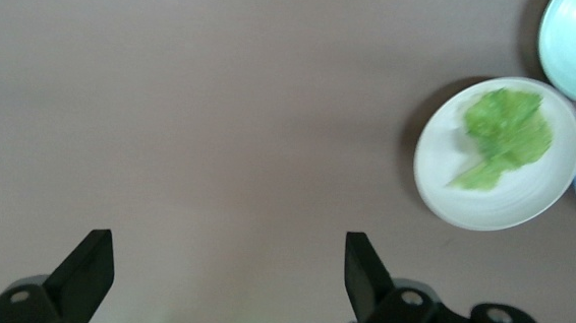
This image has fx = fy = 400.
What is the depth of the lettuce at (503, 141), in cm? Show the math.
Physical size ≈ 11.0 cm
Opposite edges: (468, 134), (546, 151)
Apparent size = √((546 − 468)² + (151 − 134)²) = 80 px
Depth = focal length × physical size / apparent size = 400 × 11.0 / 80 = 55.0 cm
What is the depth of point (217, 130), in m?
0.577
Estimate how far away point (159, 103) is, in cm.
56.9
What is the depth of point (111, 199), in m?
0.610
